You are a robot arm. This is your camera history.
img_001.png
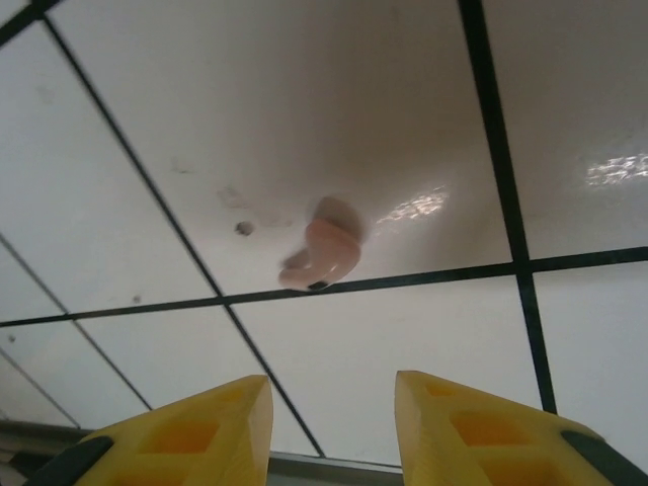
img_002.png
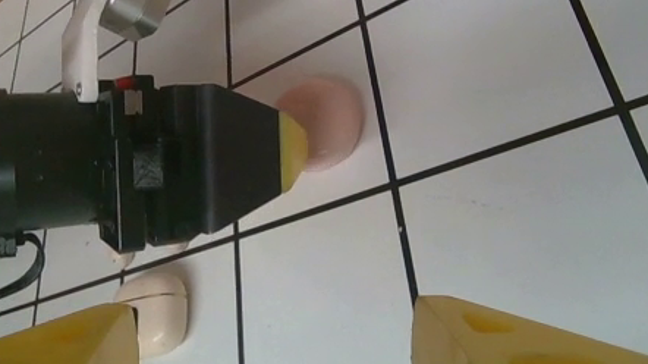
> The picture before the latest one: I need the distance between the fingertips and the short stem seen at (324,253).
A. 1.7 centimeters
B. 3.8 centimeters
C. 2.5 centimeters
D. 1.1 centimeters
B
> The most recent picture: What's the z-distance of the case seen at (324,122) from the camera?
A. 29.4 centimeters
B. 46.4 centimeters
A
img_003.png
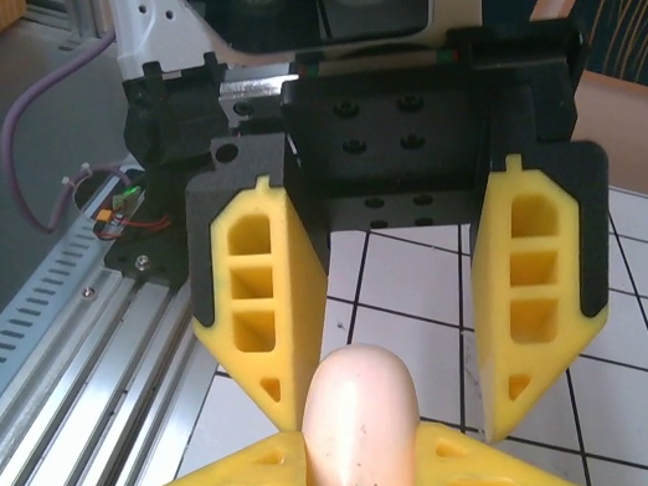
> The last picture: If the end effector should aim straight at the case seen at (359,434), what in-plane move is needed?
0.0 centimeters to the right, then 1.2 centimeters up
